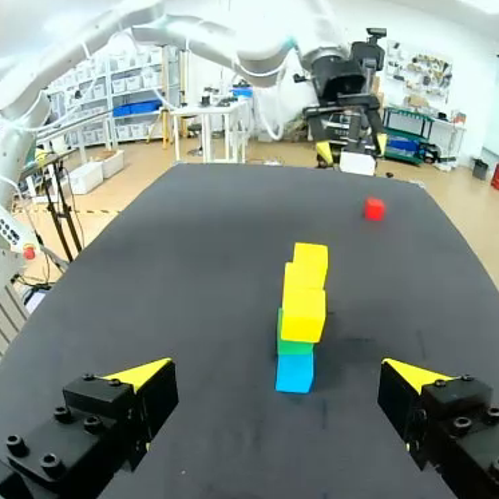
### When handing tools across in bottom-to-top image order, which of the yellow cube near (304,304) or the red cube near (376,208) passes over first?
The yellow cube

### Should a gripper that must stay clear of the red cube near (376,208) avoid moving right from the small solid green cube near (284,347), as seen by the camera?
Yes

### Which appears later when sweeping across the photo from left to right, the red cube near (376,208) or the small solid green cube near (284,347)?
The red cube

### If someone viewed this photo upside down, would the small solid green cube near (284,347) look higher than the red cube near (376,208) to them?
Yes

